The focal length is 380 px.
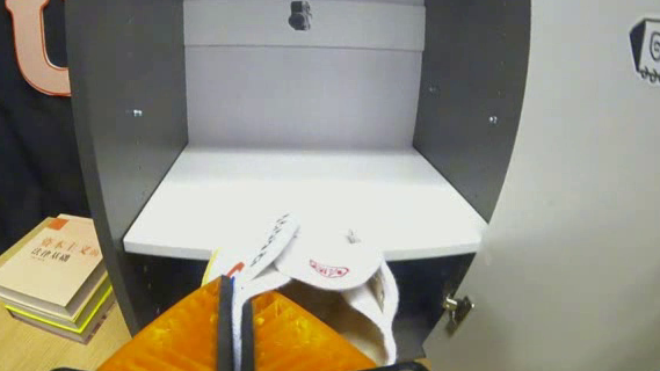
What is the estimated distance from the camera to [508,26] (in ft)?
0.965

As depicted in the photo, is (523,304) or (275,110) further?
(275,110)

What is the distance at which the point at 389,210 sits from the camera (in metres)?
0.394

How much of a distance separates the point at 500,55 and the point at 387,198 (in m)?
0.208

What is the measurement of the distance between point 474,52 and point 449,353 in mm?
364

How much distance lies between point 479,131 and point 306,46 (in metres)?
0.286

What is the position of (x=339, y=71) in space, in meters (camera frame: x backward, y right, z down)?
(-0.536, 0.018, -0.189)

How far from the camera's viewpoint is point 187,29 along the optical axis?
1.550 feet

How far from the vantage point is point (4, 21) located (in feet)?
1.907

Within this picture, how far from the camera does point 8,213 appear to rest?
0.827m

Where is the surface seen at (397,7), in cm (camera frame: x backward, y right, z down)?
(-49.8, 11.3, -28.9)

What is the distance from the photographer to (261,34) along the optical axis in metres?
0.495

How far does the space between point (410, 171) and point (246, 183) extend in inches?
8.43

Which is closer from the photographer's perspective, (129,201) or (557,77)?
(557,77)

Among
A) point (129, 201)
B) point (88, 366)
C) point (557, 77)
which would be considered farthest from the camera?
point (88, 366)

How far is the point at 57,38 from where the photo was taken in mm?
628

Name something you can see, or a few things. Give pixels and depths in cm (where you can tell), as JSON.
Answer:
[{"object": "cabinet door", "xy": [599, 154]}, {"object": "pale shoe", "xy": [338, 288]}, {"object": "shoe cabinet", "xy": [129, 38], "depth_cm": 28.5}]

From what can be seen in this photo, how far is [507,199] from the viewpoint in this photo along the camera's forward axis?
0.310 m
